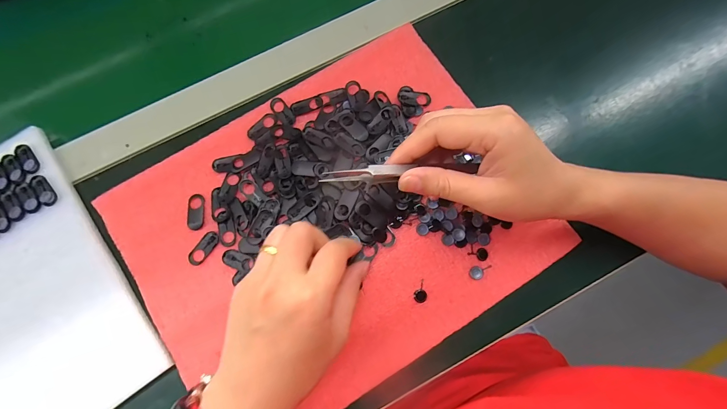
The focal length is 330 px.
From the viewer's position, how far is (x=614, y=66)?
1.073ft

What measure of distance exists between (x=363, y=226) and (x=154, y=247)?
182 millimetres

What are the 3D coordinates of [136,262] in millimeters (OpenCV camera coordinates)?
(-196, 50, 283)

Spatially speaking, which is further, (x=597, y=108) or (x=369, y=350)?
(x=597, y=108)

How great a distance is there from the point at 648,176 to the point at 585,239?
71 millimetres

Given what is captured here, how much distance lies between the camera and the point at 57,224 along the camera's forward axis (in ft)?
0.94

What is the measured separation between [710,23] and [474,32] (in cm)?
24.8

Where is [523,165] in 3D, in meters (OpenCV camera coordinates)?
(0.096, -0.023, 0.197)

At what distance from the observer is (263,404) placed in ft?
0.61

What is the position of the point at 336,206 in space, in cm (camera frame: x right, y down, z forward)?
(-2.4, 0.2, 28.3)

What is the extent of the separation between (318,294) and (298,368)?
4.5 centimetres

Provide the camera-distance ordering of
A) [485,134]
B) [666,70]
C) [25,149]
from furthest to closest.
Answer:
[666,70]
[25,149]
[485,134]

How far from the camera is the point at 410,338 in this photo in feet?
0.88

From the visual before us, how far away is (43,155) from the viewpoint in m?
0.30

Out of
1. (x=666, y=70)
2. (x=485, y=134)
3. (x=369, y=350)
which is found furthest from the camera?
(x=666, y=70)

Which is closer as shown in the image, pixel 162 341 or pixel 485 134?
pixel 485 134

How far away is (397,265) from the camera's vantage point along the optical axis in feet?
0.92

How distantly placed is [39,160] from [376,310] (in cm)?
33.1

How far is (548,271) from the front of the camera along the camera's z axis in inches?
11.29

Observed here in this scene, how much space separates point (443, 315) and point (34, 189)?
14.69 inches

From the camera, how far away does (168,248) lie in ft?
0.93

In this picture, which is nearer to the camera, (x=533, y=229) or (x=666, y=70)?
(x=533, y=229)

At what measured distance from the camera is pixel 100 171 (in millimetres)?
310
